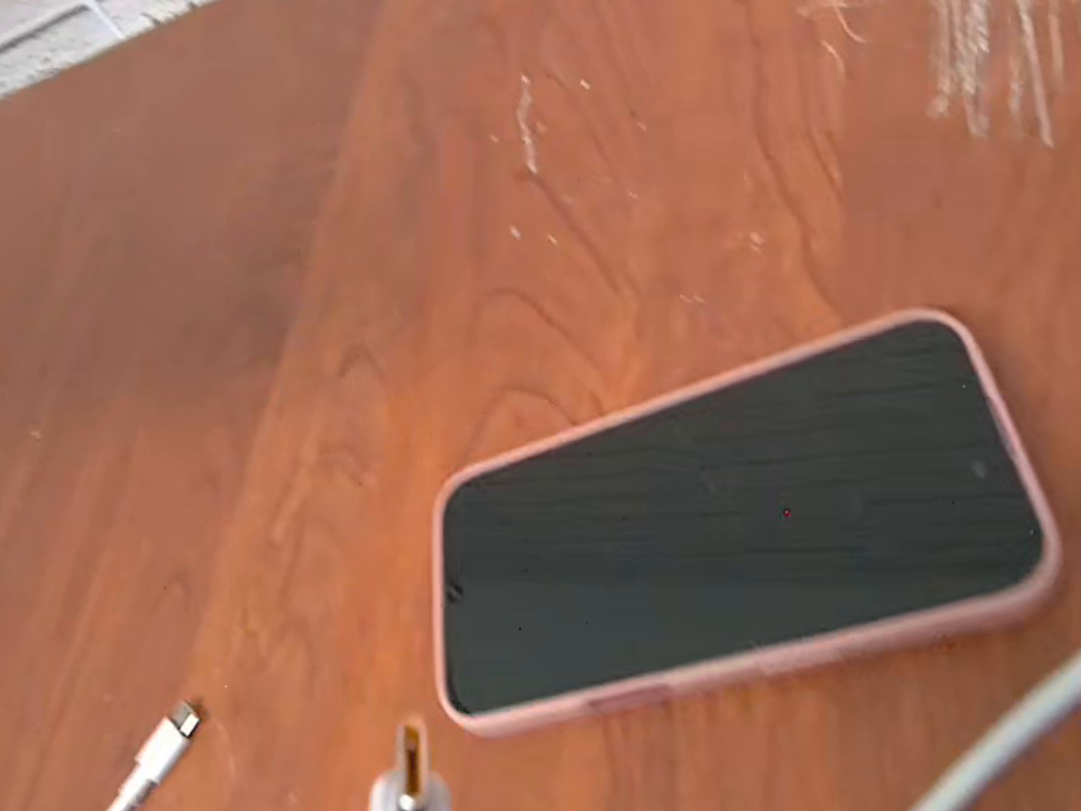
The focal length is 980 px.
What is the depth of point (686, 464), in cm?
27.1
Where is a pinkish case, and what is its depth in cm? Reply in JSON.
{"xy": [983, 613], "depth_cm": 21.2}
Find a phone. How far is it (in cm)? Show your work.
Position in the image: (800, 515)
Endpoints: (438, 581), (1024, 452)
Apparent span = √((1024 − 438)² + (581 − 452)²) = 600 px
Actual span ≈ 15.6 cm
Distance = focal length × actual span / apparent span = 980 × 15.6 / 600 = 25.5 cm
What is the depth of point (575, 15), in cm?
40.7
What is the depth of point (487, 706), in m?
0.267
